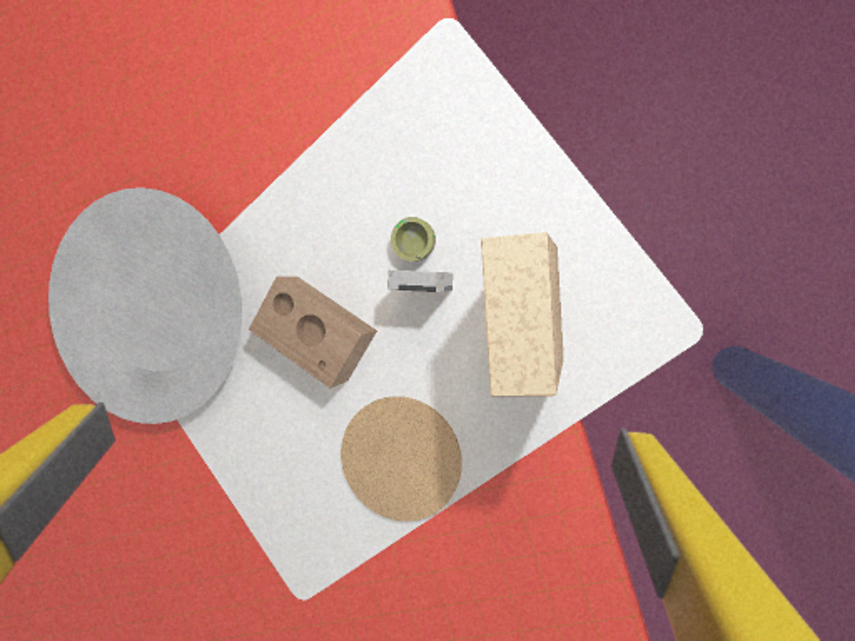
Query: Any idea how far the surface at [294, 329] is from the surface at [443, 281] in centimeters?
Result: 12.6
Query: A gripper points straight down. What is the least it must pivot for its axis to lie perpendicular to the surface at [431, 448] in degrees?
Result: 0
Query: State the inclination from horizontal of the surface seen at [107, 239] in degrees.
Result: 21
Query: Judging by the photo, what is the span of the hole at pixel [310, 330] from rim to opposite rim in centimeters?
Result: 2.5
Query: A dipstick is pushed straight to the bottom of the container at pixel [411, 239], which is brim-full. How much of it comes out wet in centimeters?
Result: 1.4
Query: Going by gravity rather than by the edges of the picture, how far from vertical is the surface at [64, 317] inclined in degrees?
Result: 69
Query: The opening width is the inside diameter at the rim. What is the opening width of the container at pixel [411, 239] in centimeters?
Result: 2.6
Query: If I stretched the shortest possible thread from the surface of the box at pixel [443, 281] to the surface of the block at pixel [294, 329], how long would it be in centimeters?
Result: 4.5
